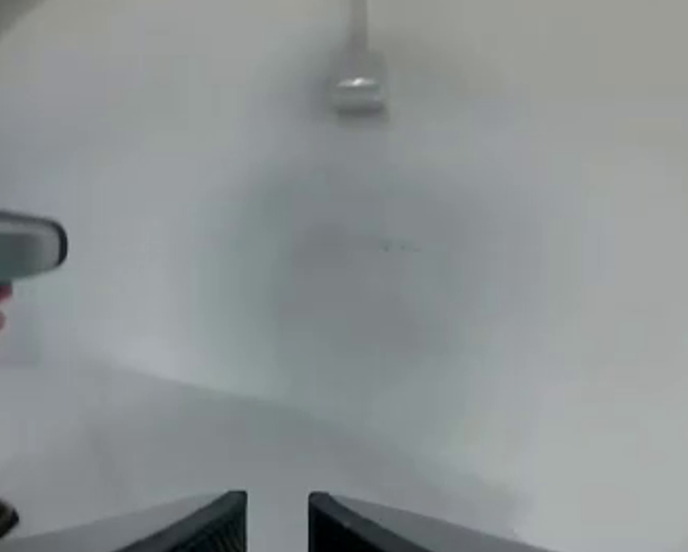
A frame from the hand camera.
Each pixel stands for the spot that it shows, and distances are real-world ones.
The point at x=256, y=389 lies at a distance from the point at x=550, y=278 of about 553 millimeters.
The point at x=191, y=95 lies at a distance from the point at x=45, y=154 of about 562 millimeters.
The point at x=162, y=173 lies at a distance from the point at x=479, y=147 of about 597 millimeters.
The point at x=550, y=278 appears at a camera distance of 491 millimeters.
